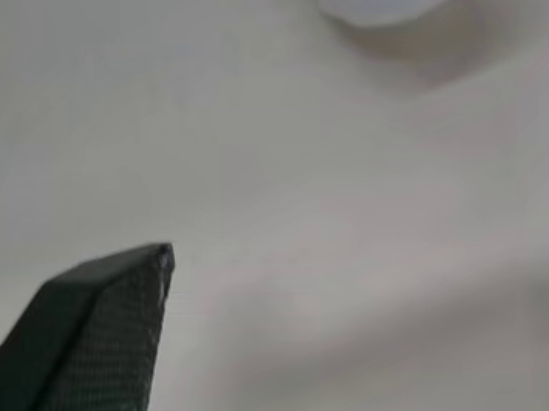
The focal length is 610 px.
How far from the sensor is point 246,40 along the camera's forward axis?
0.163 m

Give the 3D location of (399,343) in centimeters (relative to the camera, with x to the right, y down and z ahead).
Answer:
(2.7, 3.0, 12.6)

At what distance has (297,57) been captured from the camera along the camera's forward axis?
159 millimetres

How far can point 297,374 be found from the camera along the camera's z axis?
0.127 m

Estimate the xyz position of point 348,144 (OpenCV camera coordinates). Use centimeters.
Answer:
(1.8, -1.5, 14.7)

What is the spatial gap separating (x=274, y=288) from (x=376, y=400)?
0.109 feet

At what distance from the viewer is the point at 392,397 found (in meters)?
0.122

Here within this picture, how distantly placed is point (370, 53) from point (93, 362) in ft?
0.367

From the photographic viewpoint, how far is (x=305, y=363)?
0.420 feet

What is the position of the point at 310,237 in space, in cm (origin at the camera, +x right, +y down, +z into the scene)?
(0.9, 0.7, 14.0)

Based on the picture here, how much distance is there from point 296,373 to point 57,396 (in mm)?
72

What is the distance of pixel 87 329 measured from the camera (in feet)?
0.227

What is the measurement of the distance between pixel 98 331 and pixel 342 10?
0.102 m

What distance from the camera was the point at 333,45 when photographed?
15.8 cm

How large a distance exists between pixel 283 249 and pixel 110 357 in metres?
0.069

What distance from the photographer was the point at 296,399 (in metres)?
0.125

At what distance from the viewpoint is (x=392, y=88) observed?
0.493 feet

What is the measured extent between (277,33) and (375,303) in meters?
0.077
